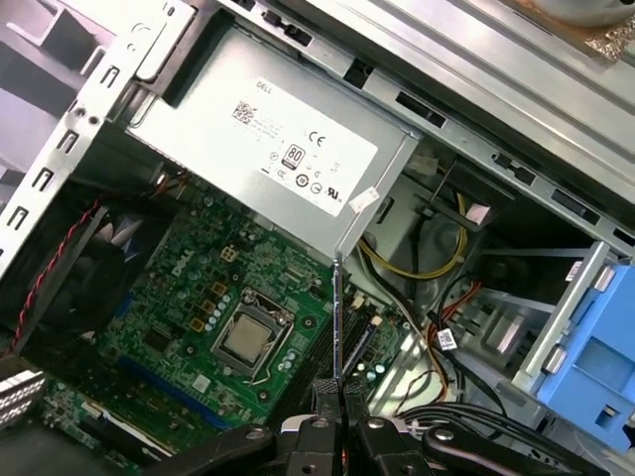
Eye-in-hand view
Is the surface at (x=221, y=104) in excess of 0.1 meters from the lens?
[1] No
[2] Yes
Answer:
[2] Yes
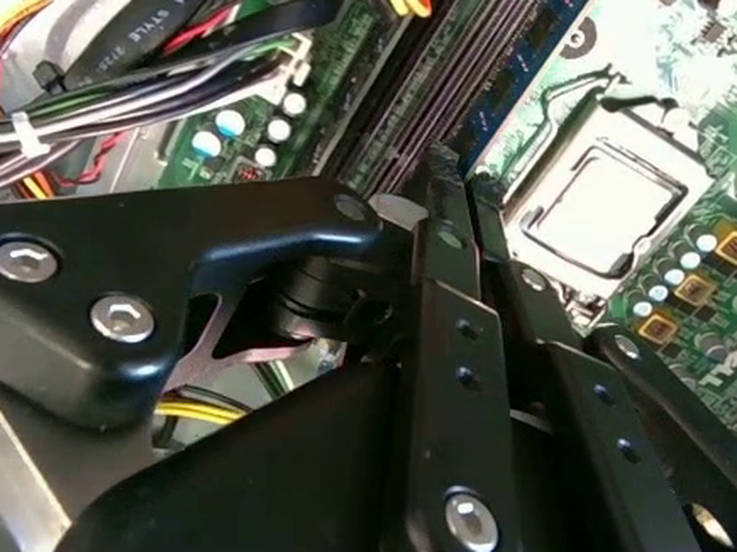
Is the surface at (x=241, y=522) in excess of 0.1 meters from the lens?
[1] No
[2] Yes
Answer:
[1] No
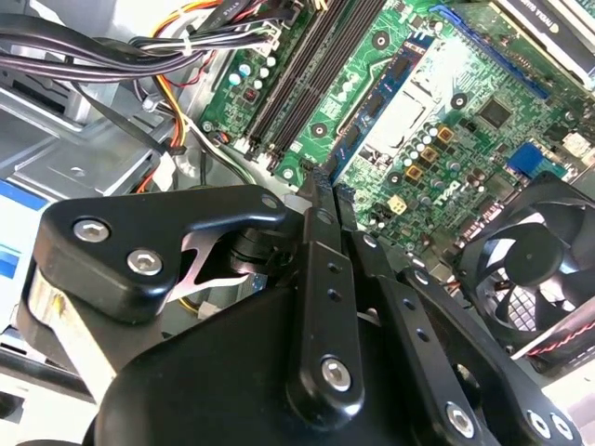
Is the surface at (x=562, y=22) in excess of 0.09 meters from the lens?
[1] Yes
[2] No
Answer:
[1] Yes
